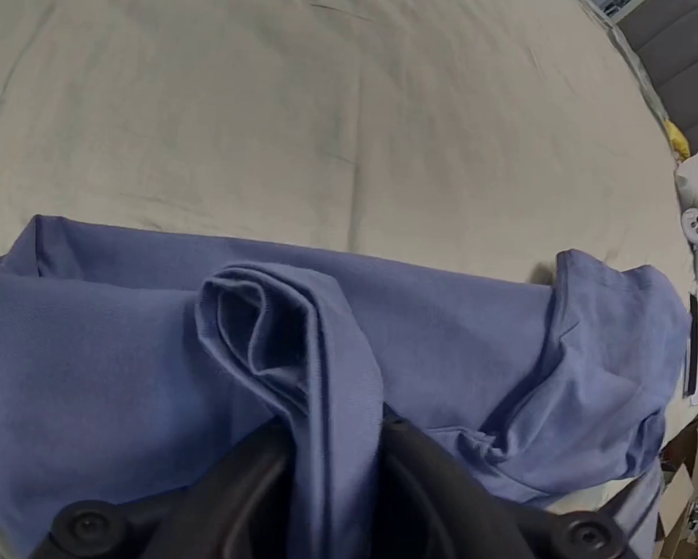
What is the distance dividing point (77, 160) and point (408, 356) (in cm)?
17.8

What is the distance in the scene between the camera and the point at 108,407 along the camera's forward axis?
0.304 feet

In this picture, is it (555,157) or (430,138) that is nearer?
(430,138)

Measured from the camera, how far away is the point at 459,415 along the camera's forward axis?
0.150 m

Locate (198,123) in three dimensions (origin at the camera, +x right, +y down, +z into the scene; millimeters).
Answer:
(-70, -72, 127)

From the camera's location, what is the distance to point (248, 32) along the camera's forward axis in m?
0.142

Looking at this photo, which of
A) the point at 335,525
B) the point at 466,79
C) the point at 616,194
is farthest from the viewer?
the point at 616,194

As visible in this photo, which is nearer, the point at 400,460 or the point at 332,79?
the point at 400,460

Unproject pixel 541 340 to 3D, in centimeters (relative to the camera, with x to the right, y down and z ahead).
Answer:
(11.6, 3.8, 17.1)

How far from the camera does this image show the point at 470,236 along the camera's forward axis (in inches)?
6.60

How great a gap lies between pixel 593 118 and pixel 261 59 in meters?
0.358

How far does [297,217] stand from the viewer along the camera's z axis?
5.38 inches

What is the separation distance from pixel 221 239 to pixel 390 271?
0.073 m

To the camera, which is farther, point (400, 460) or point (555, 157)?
point (555, 157)

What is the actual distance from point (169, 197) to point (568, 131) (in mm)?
322

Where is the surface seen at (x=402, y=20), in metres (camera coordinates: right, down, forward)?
(0.040, -0.190, 0.186)

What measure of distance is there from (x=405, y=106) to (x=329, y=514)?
7.56 inches

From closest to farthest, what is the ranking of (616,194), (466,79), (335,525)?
1. (335,525)
2. (466,79)
3. (616,194)

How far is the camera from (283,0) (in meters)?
0.155

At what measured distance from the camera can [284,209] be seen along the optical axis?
135mm

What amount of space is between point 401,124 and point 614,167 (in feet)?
0.940

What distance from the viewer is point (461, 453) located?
0.142m

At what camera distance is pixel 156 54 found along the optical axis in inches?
4.84
